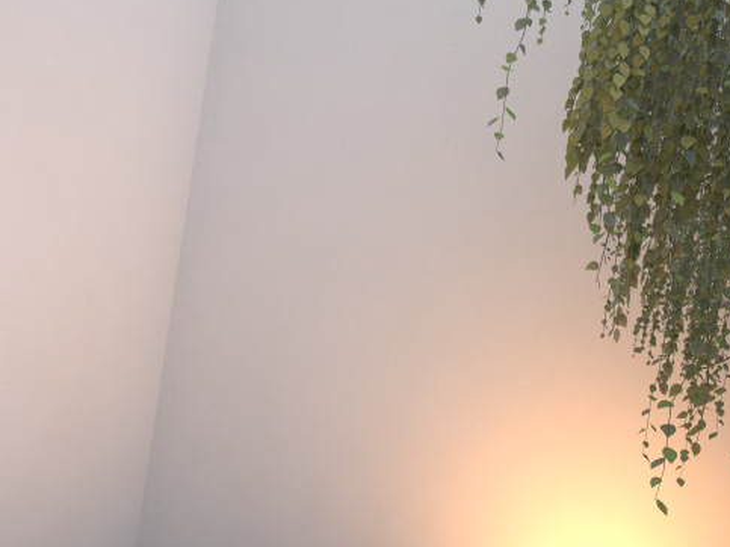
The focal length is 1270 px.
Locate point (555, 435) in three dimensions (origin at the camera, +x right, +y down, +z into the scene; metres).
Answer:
(0.55, 0.47, 3.60)

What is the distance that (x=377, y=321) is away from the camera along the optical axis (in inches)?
153

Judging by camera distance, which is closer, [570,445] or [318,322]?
[570,445]

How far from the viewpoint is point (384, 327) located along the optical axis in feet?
12.7

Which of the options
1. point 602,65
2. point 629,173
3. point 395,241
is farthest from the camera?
point 395,241

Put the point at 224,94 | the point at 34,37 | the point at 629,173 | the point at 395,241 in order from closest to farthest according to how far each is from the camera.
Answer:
the point at 629,173 < the point at 34,37 < the point at 395,241 < the point at 224,94

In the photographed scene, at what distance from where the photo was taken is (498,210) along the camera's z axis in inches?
148

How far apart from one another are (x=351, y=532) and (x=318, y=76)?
1.40 metres

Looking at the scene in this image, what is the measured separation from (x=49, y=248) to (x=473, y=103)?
124 centimetres

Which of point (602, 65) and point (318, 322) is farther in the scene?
point (318, 322)

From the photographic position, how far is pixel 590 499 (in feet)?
11.6

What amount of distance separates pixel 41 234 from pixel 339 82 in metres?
0.98

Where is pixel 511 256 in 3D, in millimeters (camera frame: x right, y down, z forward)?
(423, -51, 3716)

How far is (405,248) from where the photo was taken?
3.87 meters

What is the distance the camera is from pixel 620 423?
3.52 m

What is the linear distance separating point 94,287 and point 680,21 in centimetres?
228

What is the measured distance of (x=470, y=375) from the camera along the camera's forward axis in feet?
12.3

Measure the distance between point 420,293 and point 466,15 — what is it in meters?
0.83

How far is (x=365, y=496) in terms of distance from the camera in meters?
3.86

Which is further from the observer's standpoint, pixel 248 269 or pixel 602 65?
pixel 248 269

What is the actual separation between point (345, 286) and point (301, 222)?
0.25 metres

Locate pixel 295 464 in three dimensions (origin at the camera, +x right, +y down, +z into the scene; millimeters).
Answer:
(-201, 590, 3967)

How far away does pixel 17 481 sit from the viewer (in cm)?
368
